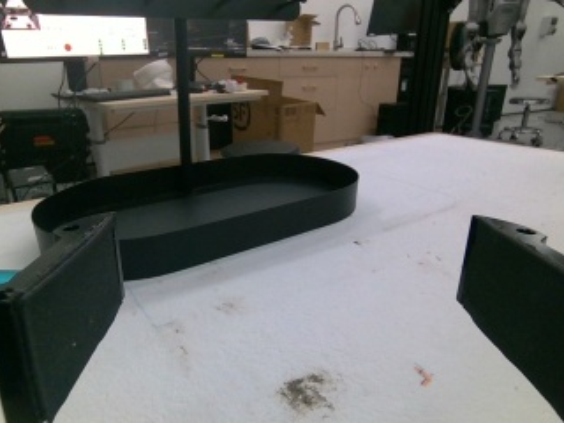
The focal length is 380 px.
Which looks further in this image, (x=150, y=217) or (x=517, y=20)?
(x=517, y=20)

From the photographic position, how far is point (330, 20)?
10.739 feet

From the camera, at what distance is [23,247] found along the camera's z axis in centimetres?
29.1

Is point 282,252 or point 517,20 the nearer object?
point 282,252

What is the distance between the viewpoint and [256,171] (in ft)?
1.493

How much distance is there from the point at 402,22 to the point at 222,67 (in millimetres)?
1713

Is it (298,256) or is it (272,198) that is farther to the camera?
(272,198)

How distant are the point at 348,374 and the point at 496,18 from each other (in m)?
3.548

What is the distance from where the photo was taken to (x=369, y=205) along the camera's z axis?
39.3cm

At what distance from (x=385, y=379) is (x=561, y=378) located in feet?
0.401

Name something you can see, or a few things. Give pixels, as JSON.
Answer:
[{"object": "tray", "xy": [231, 215]}]

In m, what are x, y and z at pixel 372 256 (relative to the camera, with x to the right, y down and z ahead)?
(0.067, 0.034, 0.293)

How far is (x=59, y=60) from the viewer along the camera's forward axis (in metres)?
1.464

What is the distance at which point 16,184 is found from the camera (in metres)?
1.454

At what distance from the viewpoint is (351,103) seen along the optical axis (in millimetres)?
3338

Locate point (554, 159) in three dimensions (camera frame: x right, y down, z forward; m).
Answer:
(0.392, -0.075, 0.581)

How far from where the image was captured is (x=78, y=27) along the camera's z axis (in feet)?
4.827
